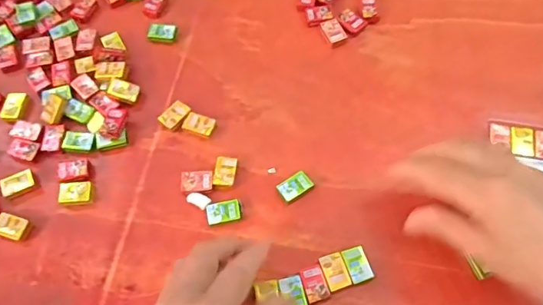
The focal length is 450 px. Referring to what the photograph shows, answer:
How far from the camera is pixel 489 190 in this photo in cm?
25.4

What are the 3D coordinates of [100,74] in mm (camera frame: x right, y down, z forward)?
(-151, -68, 394)

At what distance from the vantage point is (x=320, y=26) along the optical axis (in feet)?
1.381

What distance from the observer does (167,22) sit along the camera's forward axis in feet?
1.409

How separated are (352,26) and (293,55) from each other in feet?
0.200

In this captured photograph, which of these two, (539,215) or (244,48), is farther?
(244,48)

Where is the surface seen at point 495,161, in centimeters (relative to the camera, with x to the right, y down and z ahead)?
(13.3, 0.6, 26.8)

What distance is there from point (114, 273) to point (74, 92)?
0.546 feet

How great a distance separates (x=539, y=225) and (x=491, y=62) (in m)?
0.208

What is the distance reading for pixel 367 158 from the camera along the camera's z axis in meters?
0.365

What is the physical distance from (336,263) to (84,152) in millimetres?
225

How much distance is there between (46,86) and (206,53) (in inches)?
5.78

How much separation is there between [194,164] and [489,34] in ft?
0.959

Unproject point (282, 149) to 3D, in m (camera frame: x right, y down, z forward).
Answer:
(0.009, -0.002, 0.376)

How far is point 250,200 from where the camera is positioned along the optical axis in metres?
0.354

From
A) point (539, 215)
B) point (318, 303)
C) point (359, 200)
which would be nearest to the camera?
point (539, 215)

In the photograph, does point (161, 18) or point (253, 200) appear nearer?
point (253, 200)

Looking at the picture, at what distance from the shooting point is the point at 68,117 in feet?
1.265

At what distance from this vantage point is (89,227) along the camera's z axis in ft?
1.141

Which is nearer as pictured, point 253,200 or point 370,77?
point 253,200

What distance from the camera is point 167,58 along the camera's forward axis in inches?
16.32

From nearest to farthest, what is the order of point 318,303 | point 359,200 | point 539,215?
point 539,215 → point 318,303 → point 359,200

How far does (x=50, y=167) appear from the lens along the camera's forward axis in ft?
1.207
